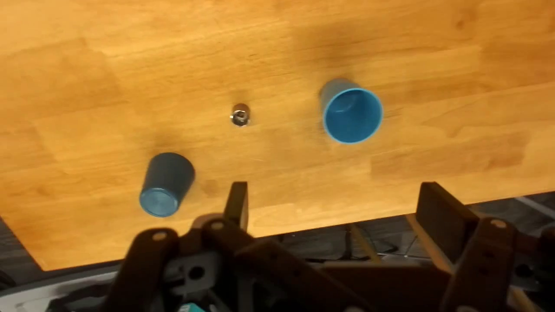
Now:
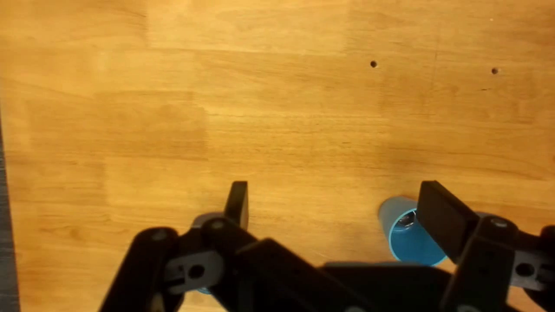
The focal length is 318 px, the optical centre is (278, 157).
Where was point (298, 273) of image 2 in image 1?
on the gripper
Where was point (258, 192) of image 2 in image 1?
[186, 120]
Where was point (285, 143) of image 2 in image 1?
[194, 69]
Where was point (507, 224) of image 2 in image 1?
on the gripper
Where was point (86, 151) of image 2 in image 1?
[11, 120]
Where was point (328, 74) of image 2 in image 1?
out of view
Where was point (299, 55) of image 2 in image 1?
out of view
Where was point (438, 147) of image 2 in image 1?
[342, 39]
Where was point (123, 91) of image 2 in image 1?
[14, 53]
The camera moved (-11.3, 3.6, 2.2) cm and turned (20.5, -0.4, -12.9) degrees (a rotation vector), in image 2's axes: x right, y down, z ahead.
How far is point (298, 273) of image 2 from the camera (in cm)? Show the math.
Match in image 1: it moves with the camera, so can't triangulate
Estimated depth ≈ 8.3 cm
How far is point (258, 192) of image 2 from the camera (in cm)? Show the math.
Match in image 1: (186, 120)
Lens distortion: small
Without the rotation = (186, 120) rotated by (-20.5, 0.4, 12.9) degrees = (185, 214)
Parallax in x = 185 − 258 = -73 px
Pixels from centre = 185 − 278 = -93 px
Depth = (focal length × move right − pixels from centre × move ahead) ÷ parallax = (318 × (-11.3) − (-93) × 2.2) ÷ (-73) = (-3593.4 − (-204.6)) ÷ (-73) = -3388.8 ÷ (-73) = 46.4 cm
